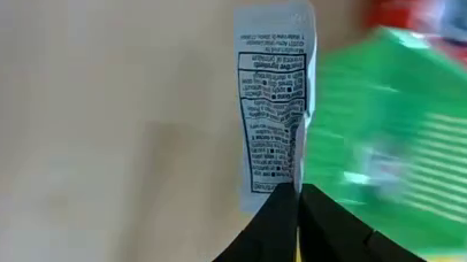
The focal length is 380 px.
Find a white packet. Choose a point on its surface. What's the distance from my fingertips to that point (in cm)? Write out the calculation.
Where the fingertips would meet: at (305, 206), depth ≈ 10.9 cm
White packet: at (274, 27), depth ≈ 10.3 cm
Forward = object depth − fingertip depth = 10.3 − 10.9 = -0.6 cm
Right of the fingertips ≈ -0.9 cm
Down from the fingertips ≈ -5.0 cm
Total distance = √(forward² + right² + down²) = √((-0.6)² + (-0.9)² + (-5.0)²) = 5.1 cm
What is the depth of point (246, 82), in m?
0.11
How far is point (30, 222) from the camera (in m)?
0.16
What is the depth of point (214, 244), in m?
0.21
